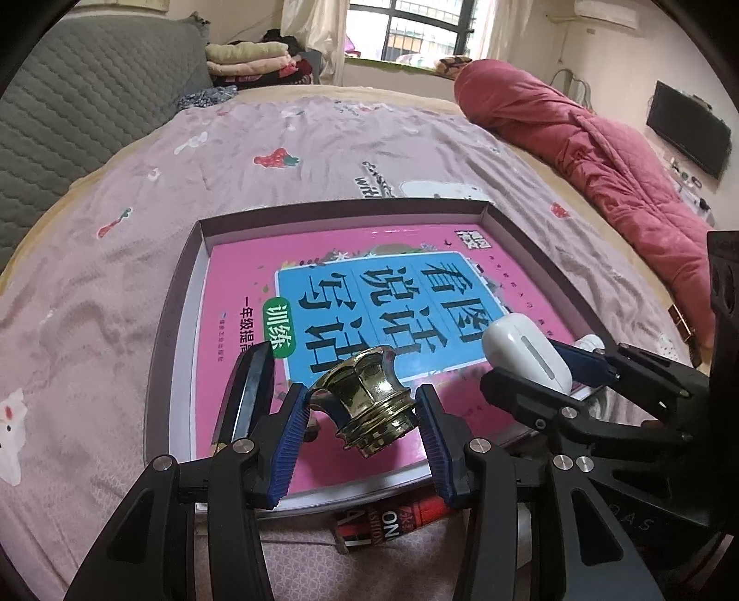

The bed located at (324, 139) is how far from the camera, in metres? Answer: 0.44
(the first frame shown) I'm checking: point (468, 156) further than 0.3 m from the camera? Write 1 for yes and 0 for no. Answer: 1
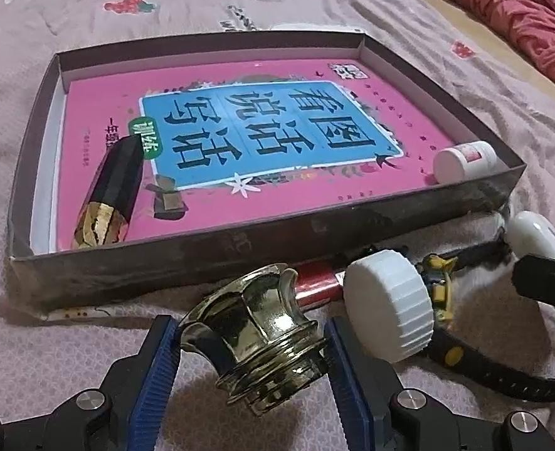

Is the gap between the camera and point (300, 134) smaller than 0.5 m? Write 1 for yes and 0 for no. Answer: 1
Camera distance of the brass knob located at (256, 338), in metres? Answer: 0.10
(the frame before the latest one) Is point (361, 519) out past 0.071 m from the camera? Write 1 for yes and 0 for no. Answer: 1
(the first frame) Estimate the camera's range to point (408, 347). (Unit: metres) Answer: 0.18
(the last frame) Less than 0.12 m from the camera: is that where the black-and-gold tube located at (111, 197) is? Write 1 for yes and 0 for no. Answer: 0
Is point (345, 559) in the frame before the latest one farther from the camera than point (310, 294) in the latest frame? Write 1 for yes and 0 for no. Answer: 0
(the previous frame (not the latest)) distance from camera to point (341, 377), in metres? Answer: 0.11
